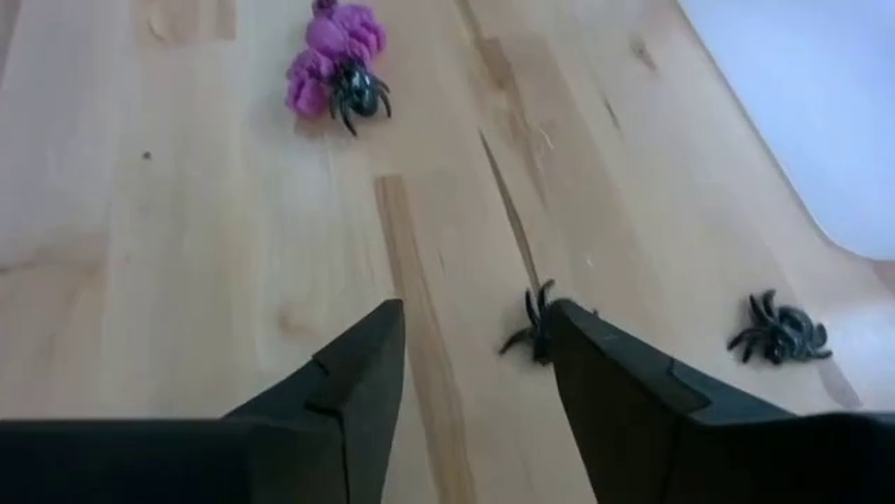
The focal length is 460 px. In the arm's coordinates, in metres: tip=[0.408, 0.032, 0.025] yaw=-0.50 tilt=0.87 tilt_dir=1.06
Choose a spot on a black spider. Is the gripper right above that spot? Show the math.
Black spider: pixel (536, 328)
Spot straight below the gripper: (476, 363)
Error right in the picture ≈ 0.018 m
Error up in the picture ≈ 0.010 m
Picture right, in the arm's axes = (cos(yaw), sin(yaw)) = (cos(-0.50), sin(-0.50)) = (0.878, -0.479)
Picture up, in the arm's axes = (-sin(yaw), cos(yaw)) = (0.479, 0.878)
Move = error right × picture right + error up × picture up = 0.018 × (0.878, -0.479) + 0.010 × (0.479, 0.878) = (0.021, 0.000) m
Target = tip + move = (0.408, 0.032) + (0.021, 0.000) = (0.429, 0.032) m
Length of the move = √(0.021² + 0.000²) = 0.021 m
Lined up (within 0.02 m)? 0.021 ≥ 0.02, so no
